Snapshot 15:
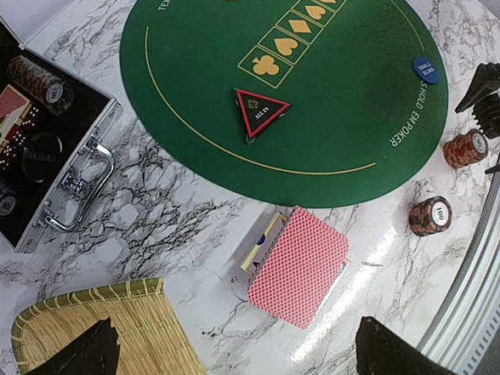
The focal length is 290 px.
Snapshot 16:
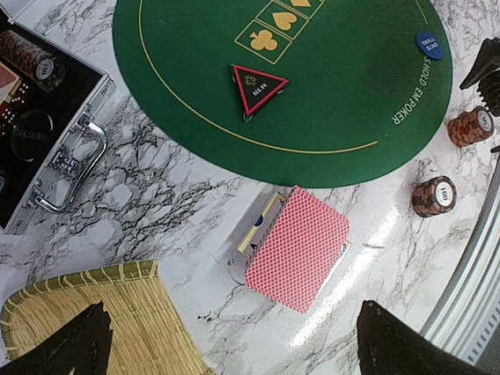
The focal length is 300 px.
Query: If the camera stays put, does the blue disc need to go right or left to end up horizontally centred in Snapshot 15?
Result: left
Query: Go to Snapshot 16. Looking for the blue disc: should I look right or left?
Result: right
